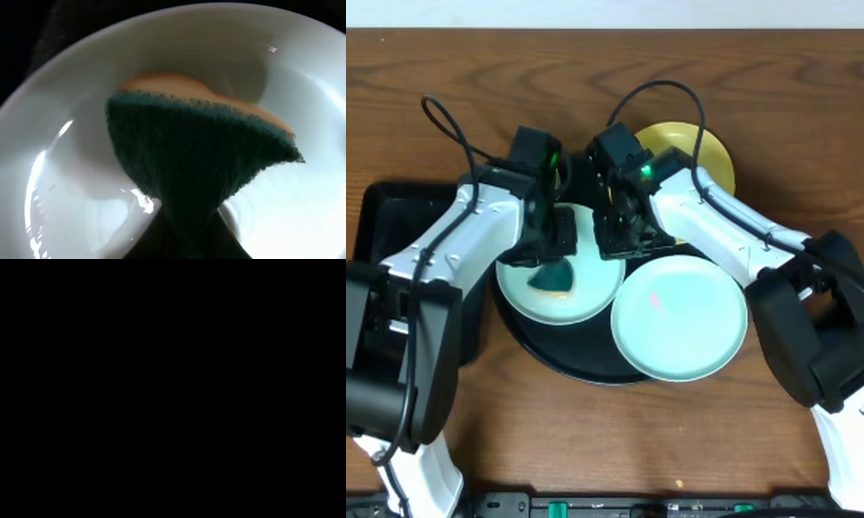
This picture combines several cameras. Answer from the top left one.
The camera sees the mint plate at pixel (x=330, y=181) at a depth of 111 millimetres.
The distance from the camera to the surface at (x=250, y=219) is 113 millimetres.
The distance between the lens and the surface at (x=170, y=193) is 77 millimetres.
